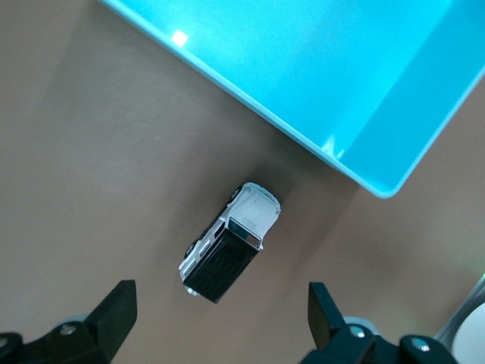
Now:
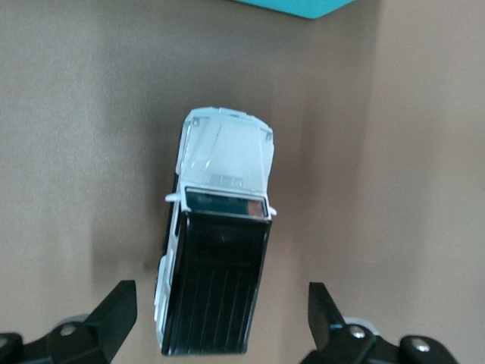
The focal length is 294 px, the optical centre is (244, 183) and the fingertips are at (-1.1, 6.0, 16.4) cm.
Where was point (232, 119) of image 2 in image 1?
[265, 196]
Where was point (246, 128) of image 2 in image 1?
[269, 204]
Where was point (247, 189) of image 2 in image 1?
[255, 231]
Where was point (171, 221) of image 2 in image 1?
[212, 226]
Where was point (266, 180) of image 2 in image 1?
[265, 232]
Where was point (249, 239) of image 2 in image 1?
[246, 254]
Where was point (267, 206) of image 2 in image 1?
[260, 243]
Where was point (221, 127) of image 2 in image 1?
[258, 199]
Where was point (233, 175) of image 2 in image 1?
[252, 222]
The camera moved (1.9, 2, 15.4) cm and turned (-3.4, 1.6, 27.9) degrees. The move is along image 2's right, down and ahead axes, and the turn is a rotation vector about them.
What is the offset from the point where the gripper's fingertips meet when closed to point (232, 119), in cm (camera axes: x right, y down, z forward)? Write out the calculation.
Same point in image 1: (265, 196)
Lens distortion: small
With the camera's turn undone = (265, 196) rotated by (3.4, -1.6, -27.9) degrees = (257, 170)
Parallax in y = 170 - 119 = 51 px
Pixels from centre = 170 - 183 = -13 px
Depth = (focal length · move down - pixels from centre · move ahead) / parallax = (294 · 2 - (-13) · 15.4) / 51 = (588 - (-200.2)) / 51 = 788.2 / 51 = 15.5 cm
Right of the camera = (x - centre x) · depth / focal length = (232 - 244) · 15.5 / 294 = -0.6 cm
Down from the camera = (y - centre y) · depth / focal length = (119 - 183) · 15.5 / 294 = -3.4 cm
Offset = (right, down, depth) - fingertips = (-0.6, -3.4, 15.5) - (-1.1, 6.0, 16.4) = (0.5, -9.4, -0.9) cm
Between the fingers? no
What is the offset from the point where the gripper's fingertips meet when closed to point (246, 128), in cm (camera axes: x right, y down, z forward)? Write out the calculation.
Same point in image 1: (269, 204)
Lens distortion: small
With the camera's turn undone = (269, 204) rotated by (3.4, -1.6, -27.9) degrees = (264, 175)
Parallax in y = 175 - 128 = 47 px
Pixels from centre = 175 - 183 = -8 px
Depth = (focal length · move down - pixels from centre · move ahead) / parallax = (294 · 2 - (-8) · 15.4) / 47 = (588 - (-123.2)) / 47 = 711.2 / 47 = 15.1 cm
Right of the camera = (x - centre x) · depth / focal length = (246 - 244) · 15.1 / 294 = 0.1 cm
Down from the camera = (y - centre y) · depth / focal length = (128 - 183) · 15.1 / 294 = -2.8 cm
Offset = (right, down, depth) - fingertips = (0.1, -2.8, 15.1) - (-1.1, 6.0, 16.4) = (1.2, -8.8, -1.3) cm
Between the fingers? no
